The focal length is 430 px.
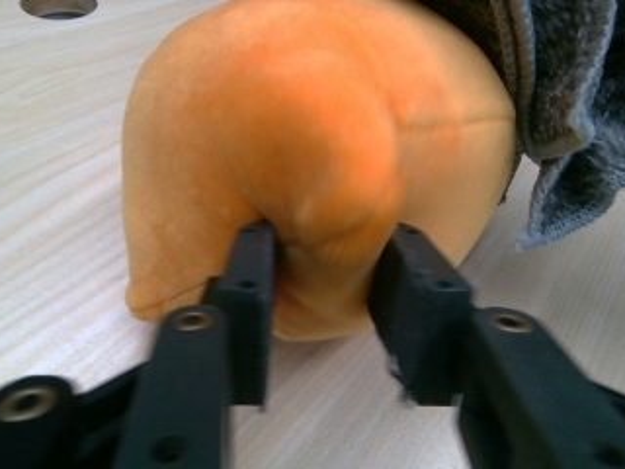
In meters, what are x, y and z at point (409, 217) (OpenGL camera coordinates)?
(0.022, 0.004, -0.097)

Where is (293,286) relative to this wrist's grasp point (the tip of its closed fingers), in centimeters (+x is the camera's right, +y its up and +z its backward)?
(-0.7, -0.4, 2.0)

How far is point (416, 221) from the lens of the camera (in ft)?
0.324

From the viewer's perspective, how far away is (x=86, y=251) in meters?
0.172

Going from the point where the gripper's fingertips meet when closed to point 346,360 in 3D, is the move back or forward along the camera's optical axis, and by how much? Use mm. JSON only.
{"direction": "forward", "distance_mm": 52}

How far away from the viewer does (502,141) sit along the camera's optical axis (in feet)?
0.342

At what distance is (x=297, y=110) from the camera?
78 mm

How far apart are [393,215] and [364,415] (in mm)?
97

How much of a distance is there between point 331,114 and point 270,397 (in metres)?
0.110

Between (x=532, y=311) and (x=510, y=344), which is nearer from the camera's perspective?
(x=510, y=344)

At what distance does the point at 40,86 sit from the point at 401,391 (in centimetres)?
24.5

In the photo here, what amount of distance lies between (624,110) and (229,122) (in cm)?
13.0

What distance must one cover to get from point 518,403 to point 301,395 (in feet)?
0.362

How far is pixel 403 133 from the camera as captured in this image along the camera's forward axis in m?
0.086

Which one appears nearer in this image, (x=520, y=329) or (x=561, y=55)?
(x=520, y=329)

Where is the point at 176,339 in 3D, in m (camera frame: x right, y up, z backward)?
(-0.020, -0.015, -0.061)

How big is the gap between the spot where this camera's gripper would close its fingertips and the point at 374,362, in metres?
0.072

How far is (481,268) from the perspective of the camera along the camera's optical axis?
0.210m

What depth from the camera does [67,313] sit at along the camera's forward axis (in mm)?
154

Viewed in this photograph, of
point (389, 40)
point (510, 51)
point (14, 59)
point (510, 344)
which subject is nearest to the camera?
point (510, 344)

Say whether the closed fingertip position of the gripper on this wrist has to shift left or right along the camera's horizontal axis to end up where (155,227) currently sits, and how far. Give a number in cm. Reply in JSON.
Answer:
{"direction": "left", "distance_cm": 4.2}

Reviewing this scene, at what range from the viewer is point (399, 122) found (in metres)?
0.085

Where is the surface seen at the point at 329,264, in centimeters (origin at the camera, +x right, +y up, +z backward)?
(0.3, -0.6, -8.7)

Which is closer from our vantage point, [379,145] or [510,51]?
[379,145]

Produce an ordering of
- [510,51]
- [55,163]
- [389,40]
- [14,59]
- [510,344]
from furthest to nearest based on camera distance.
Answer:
[14,59] > [55,163] > [510,51] > [389,40] > [510,344]

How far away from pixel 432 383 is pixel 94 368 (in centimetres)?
12.1

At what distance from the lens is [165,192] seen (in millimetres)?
97
